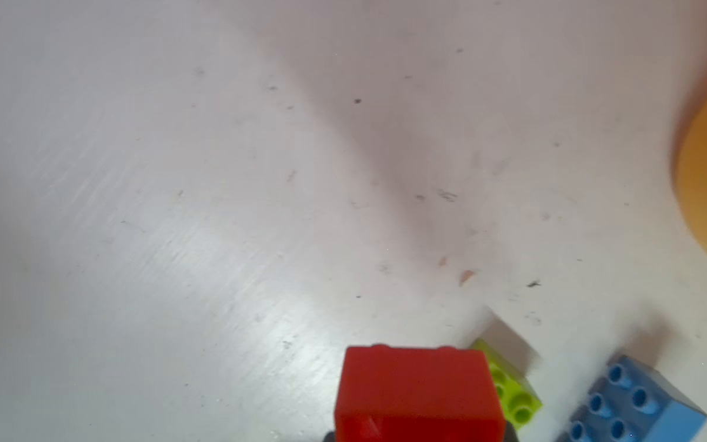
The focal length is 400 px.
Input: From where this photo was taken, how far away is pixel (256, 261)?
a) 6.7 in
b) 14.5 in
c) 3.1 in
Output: a
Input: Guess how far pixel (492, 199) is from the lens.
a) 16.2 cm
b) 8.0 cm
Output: a
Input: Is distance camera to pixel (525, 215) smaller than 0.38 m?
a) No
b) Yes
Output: b
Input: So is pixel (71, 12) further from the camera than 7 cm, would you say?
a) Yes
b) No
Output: a
